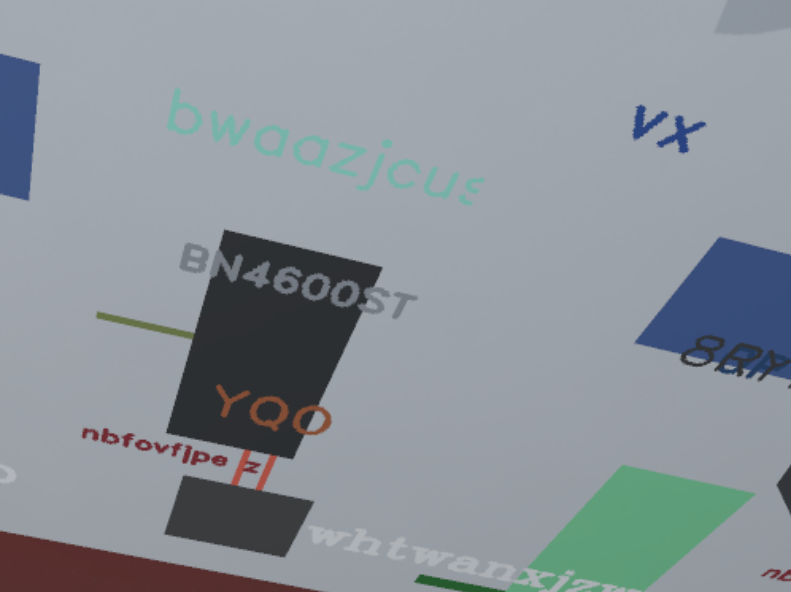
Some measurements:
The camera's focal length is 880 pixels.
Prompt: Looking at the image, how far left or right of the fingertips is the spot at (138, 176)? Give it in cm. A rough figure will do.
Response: left 4

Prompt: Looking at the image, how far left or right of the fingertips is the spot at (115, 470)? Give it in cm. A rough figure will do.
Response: left 5

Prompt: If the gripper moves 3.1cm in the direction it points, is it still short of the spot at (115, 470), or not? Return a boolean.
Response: true

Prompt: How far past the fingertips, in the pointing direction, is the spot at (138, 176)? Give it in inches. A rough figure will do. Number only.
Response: 3

